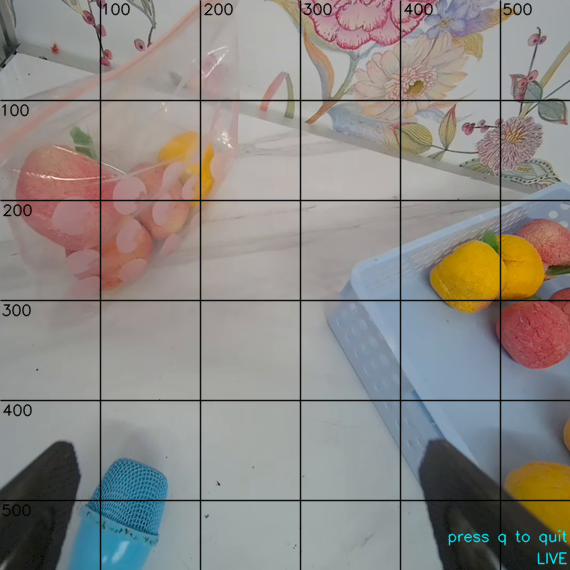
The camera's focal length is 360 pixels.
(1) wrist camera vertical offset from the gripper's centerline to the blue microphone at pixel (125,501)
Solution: 12.4 centimetres down
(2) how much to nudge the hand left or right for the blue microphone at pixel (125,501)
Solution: 7.3 centimetres to the left
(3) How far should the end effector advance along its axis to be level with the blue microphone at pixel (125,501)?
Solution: around 6.4 centimetres
